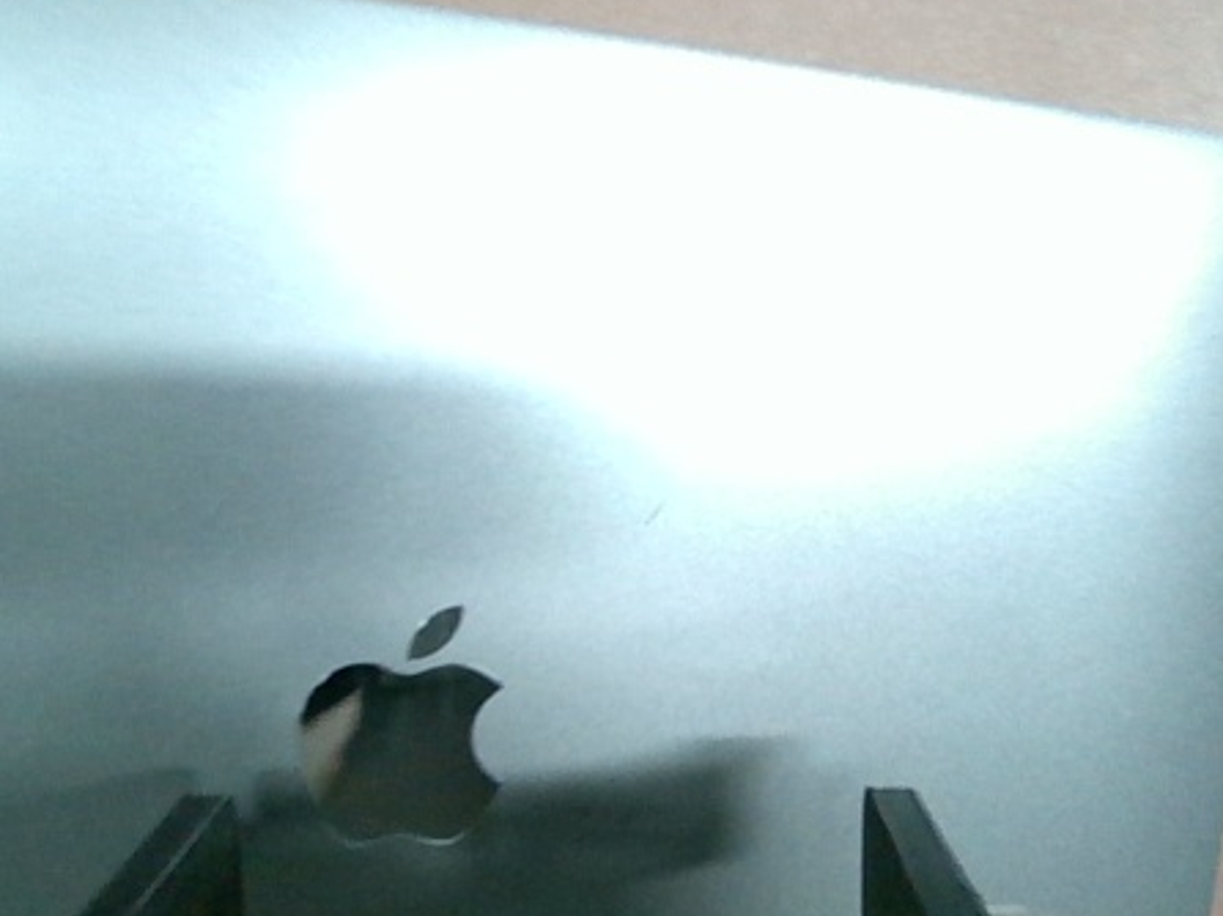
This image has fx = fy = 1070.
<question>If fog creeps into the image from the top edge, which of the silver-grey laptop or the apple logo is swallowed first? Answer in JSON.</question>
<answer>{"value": "the silver-grey laptop"}</answer>
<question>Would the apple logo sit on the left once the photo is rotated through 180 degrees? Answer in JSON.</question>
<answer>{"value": "no"}</answer>
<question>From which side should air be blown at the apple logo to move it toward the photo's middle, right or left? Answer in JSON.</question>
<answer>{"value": "left"}</answer>
